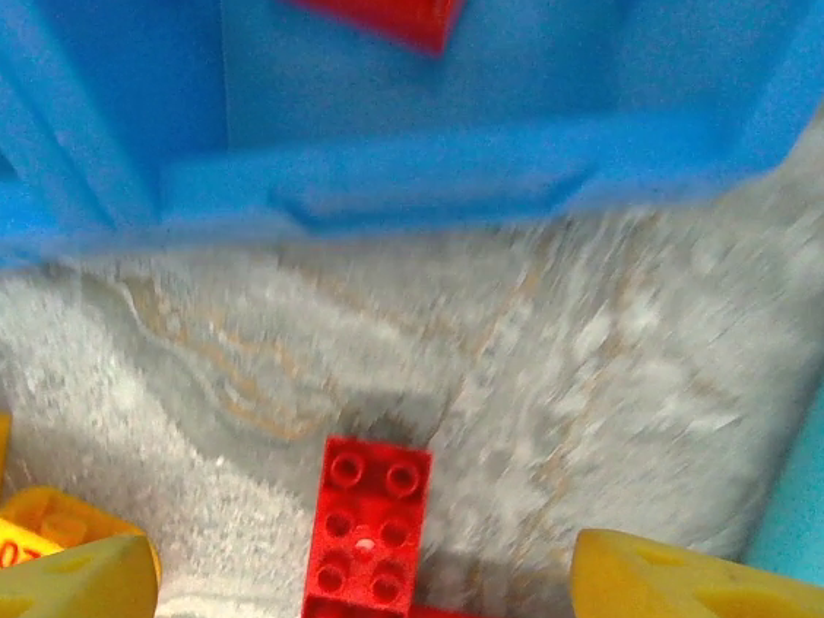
The forward distance from the fingertips along the gripper's axis to the studs-up red lego @ (374, 482) is 2.5 in.
